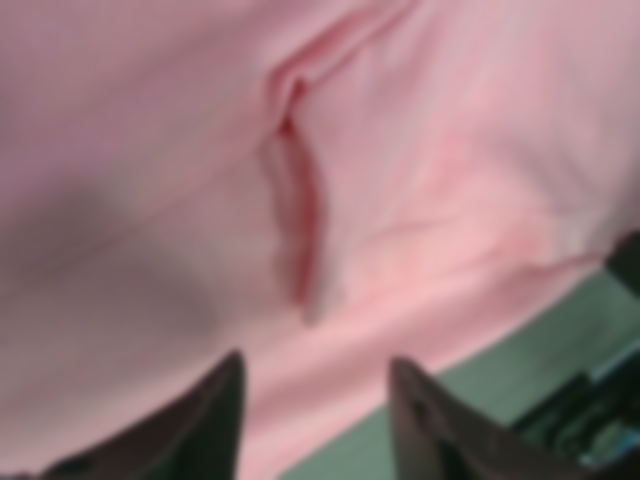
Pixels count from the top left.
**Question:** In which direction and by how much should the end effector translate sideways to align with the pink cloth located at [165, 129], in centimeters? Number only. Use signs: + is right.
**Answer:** -3.4

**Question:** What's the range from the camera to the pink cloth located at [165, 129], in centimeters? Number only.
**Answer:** 12.1

